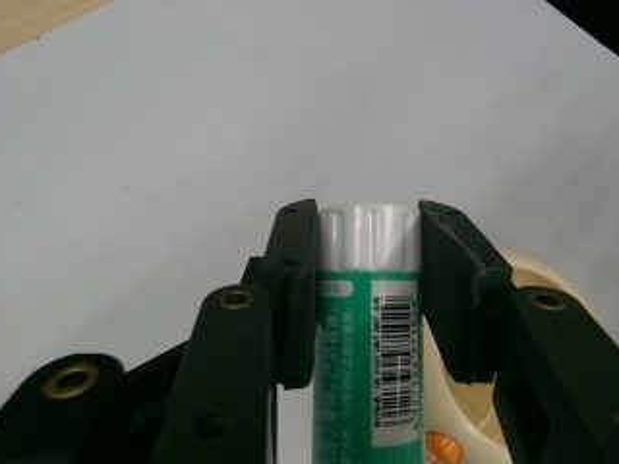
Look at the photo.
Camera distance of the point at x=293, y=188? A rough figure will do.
12 inches.
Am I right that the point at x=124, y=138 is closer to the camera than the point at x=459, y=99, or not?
Yes.
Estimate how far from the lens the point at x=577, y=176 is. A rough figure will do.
13 inches.
